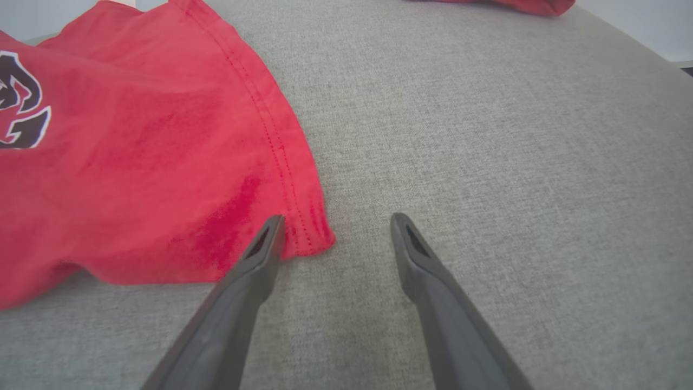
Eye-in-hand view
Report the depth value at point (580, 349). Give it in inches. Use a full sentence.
The estimated depth of point (580, 349) from the camera is 4 inches.
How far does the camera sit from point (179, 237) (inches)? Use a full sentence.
The camera depth at point (179, 237) is 5 inches.
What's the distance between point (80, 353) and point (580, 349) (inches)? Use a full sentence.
The vector from point (80, 353) to point (580, 349) has a length of 7 inches.
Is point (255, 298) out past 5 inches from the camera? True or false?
false
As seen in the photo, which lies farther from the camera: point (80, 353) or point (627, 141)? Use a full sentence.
Between point (80, 353) and point (627, 141), the greater distance from the camera belongs to point (627, 141).
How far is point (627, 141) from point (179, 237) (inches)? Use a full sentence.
The distance of point (627, 141) from point (179, 237) is about 9 inches.
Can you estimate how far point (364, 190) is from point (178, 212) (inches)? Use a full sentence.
The segment joining point (178, 212) and point (364, 190) has a length of 3 inches.
